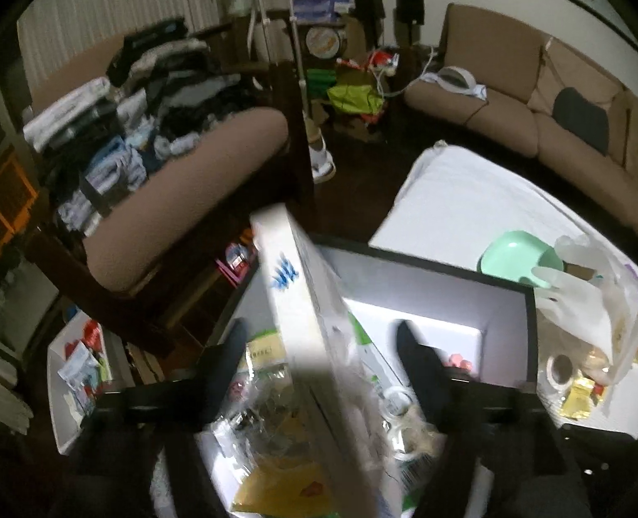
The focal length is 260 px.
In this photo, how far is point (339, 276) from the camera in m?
0.29

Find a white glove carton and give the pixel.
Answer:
(322, 356)

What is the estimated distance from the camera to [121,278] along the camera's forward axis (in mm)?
471

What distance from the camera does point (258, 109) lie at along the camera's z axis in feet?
2.33

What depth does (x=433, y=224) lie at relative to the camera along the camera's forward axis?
403 mm

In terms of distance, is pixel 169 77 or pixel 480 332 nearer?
pixel 480 332

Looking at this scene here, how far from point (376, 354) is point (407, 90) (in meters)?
1.09

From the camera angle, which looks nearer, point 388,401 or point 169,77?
point 388,401

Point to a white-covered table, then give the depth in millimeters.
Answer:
(467, 198), 431 millimeters

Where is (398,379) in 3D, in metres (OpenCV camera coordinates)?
(0.092, 0.141, 0.265)

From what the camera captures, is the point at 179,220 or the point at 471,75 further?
the point at 471,75

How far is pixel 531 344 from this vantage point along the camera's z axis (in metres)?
0.17

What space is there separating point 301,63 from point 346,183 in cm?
63.1

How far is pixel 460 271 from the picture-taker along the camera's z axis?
0.22 meters

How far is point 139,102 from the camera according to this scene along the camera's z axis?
20.42 inches

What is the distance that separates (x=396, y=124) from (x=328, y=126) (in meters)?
0.51

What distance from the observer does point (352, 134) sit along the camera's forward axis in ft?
4.32

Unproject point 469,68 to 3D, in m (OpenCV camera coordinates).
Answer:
(0.857, -1.089, 0.970)

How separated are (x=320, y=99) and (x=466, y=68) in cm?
91.4
